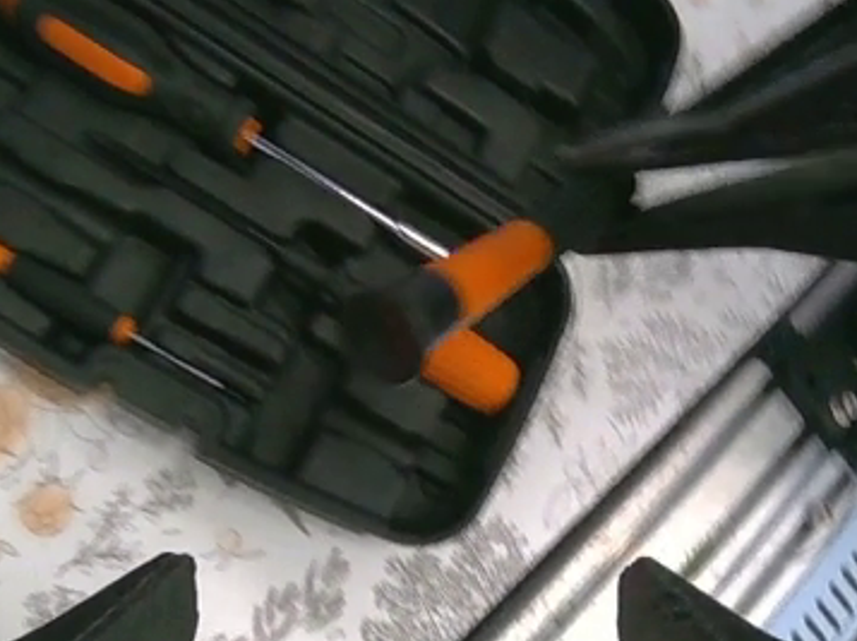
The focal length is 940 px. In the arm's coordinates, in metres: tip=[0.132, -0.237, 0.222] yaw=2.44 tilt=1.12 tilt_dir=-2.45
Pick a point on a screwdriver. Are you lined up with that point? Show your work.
Screwdriver: pixel (39, 284)
Going straight down, the gripper lands at: (207, 622)
Gap right in the image ≈ -0.067 m
Gap up in the image ≈ 0.111 m
Image right, in the arm's axes = (cos(yaw), sin(yaw)) = (cos(2.44), sin(2.44)) = (-0.764, 0.645)
Image up, in the arm's axes = (-sin(yaw), cos(yaw)) = (-0.645, -0.764)
Move = gap right · image right + gap up · image up = -0.067 · (-0.764, 0.645) + 0.111 · (-0.645, -0.764) = (-0.020, -0.128) m
Target = tip + move = (0.132, -0.237) + (-0.020, -0.128) = (0.112, -0.365) m
Length of the move = √((-0.020)² + (-0.128)²) = 0.130 m
Lined up (within 0.02 m)? 0.130 ≥ 0.02, so no
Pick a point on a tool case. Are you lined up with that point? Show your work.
Tool case: pixel (423, 27)
Going straight down, the gripper lands at: (207, 622)
Gap right in the image ≈ 0.077 m
Gap up in the image ≈ 0.256 m
Image right, in the arm's axes = (cos(yaw), sin(yaw)) = (cos(2.44), sin(2.44)) = (-0.764, 0.645)
Image up, in the arm's axes = (-sin(yaw), cos(yaw)) = (-0.645, -0.764)
Move = gap right · image right + gap up · image up = 0.077 · (-0.764, 0.645) + 0.256 · (-0.645, -0.764) = (-0.224, -0.146) m
Target = tip + move = (0.132, -0.237) + (-0.224, -0.146) = (-0.092, -0.383) m
Length of the move = √((-0.224)² + (-0.146)²) = 0.267 m
Lined up (within 0.02 m)? 0.267 ≥ 0.02, so no
